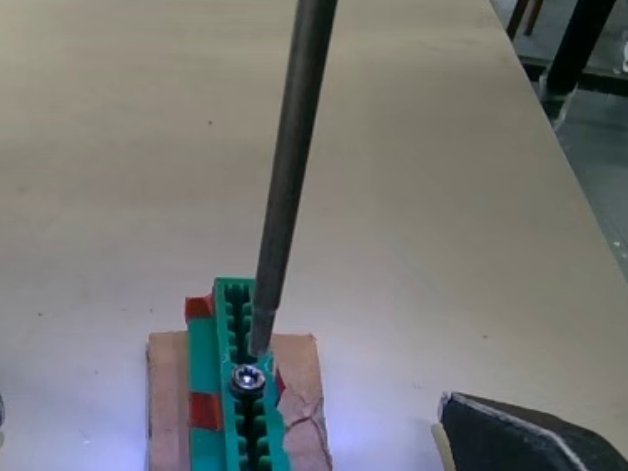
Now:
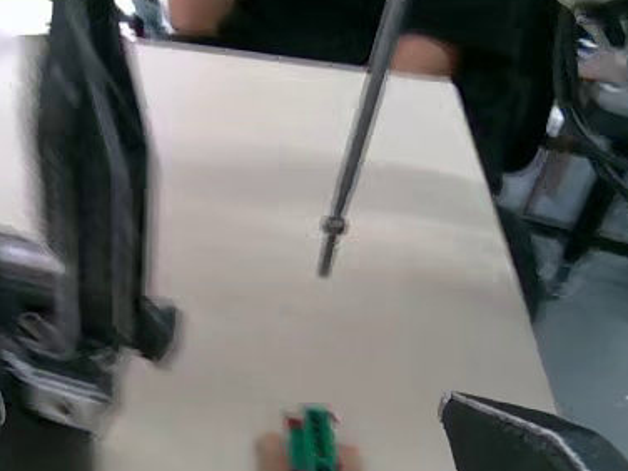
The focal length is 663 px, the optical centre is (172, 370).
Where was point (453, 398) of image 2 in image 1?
on the gripper
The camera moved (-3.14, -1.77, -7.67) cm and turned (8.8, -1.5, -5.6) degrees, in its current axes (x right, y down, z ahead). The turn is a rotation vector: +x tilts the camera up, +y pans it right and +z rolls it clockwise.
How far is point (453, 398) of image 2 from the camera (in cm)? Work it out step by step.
Match in image 1: it moves with the camera, so can't triangulate
Depth by eye: about 10.0 cm
